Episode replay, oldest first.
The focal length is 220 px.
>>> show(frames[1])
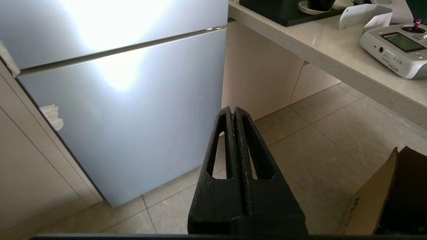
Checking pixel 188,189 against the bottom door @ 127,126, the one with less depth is the bottom door @ 127,126.
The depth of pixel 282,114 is 1.59 m.
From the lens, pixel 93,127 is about 0.73 m away.
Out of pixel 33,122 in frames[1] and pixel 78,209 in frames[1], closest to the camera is pixel 33,122 in frames[1].
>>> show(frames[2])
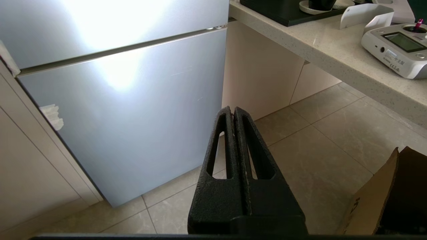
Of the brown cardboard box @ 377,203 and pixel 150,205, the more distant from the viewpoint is pixel 150,205.
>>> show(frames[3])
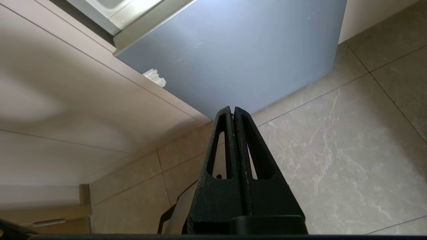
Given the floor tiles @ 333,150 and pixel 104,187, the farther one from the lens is pixel 104,187.
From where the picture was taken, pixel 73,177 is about 1.35 m away.
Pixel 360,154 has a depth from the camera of 0.95 m.
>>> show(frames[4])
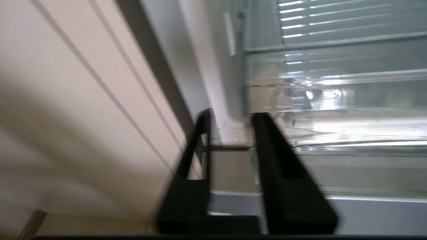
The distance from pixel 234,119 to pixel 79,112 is 0.24 m.
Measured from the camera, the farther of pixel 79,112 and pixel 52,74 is pixel 79,112.
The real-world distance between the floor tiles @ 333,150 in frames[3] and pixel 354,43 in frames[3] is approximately 0.54 m.
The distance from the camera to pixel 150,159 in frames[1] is 0.99 m.
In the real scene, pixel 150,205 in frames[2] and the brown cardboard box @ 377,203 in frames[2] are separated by 0.99 m, point to point.
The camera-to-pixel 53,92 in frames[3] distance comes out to 0.69 m.
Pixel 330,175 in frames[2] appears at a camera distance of 1.26 m.
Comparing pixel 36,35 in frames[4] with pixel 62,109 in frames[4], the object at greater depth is pixel 62,109 in frames[4].
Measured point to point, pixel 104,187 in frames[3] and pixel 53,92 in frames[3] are 1.01 m apart.
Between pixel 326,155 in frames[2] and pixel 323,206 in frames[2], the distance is 0.35 m.
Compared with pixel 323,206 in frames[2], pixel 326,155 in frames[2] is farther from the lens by 0.22 m.
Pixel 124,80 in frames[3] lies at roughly 0.75 m from the camera.
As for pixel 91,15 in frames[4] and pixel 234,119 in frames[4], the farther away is pixel 234,119 in frames[4].
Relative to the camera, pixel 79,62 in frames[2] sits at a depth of 0.59 m.
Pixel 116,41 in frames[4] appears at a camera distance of 0.22 m.
